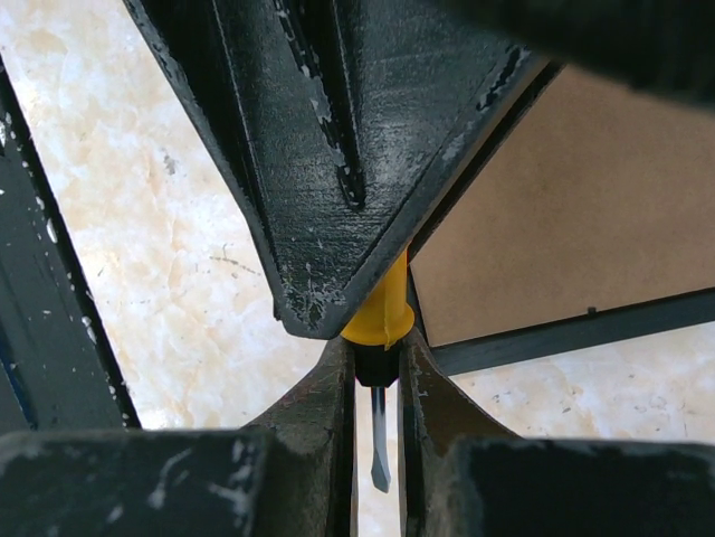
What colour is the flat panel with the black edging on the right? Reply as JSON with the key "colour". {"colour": "brown"}
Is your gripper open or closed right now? It is closed around an object held between the fingers.
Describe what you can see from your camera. My worn black gripper parts fill much of the view, and the fingers are holding a screwdriver with its metal tip pointing away from me. Behind it is a pale, mottled surface with a brown panel edged in black on the right. A dark, scuffed strip runs along the left side.
I'd like to know the distance between pixel (498,358) and the yellow-handled screwdriver at (379,313). Tell me briefly. My estimate is 16.9 centimeters.
Pixel (329,60) vs pixel (498,358): is the first one nearer the camera? yes
What's the distance from my viewpoint to pixel (523,278)? Tell me briefly. Its depth is about 25.7 centimeters.
